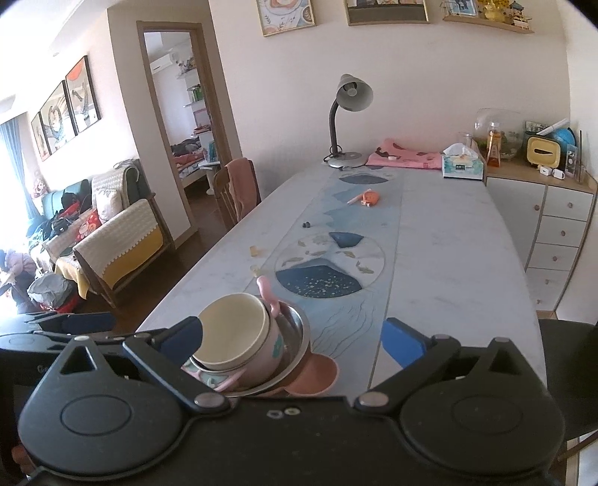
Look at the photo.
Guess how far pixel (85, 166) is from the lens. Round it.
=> 2.3 m
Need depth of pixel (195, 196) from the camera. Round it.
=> 3.6 m
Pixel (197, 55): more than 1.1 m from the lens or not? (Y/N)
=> Y
